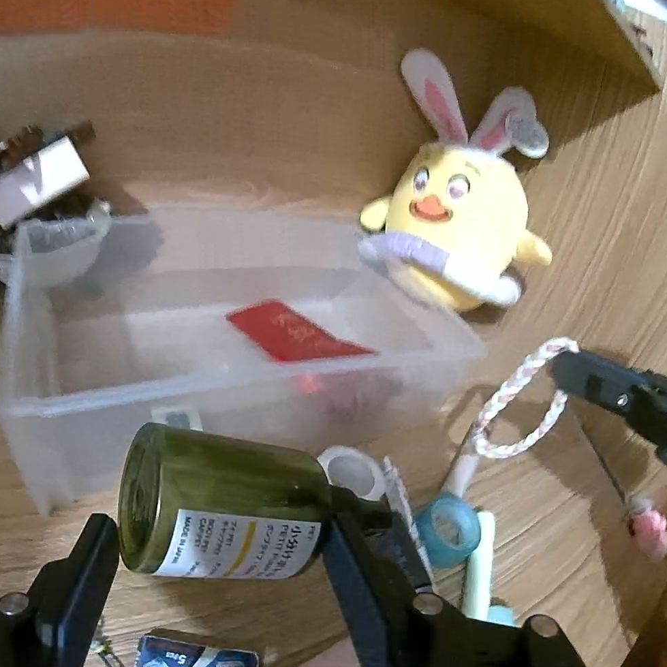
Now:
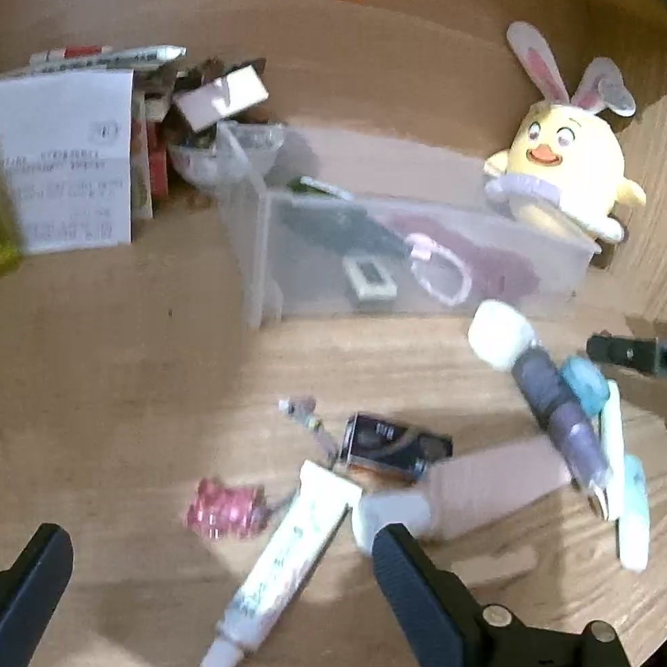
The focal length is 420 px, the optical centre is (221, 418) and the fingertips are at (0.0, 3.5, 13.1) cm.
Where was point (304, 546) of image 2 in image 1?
out of view
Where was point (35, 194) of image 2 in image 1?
out of view
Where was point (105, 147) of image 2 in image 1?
out of view
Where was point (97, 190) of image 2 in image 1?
out of view
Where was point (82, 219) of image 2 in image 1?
out of view
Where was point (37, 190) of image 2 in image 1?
out of view
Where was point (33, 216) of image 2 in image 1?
out of view
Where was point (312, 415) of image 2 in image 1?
[98, 639]
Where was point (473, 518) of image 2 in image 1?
out of view
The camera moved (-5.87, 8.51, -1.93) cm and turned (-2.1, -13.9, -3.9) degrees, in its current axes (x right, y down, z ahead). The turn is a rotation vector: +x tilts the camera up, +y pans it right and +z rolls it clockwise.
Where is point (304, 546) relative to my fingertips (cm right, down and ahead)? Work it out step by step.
In image 1: out of view, so can't triangulate
Depth by eye ~ 13.7 cm
Right of the camera ~ 2.9 cm
Down from the camera ~ 4.4 cm
Offset = (right, down, depth) - fingertips = (2.9, 4.4, 13.7) - (0.0, 3.5, 13.1) = (2.9, 0.9, 0.6) cm
If I closed now, would that point be between the fingertips? maybe
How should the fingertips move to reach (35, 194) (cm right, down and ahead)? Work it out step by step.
In image 1: out of view, so can't triangulate
Depth by eye ~ 25.2 cm
Right of the camera ~ -13.5 cm
Down from the camera ~ -16.3 cm
Offset = (right, down, depth) - fingertips = (-13.5, -16.3, 25.2) - (0.0, 3.5, 13.1) = (-13.5, -19.8, 12.1) cm
If I closed now, would that point be between the fingertips? no
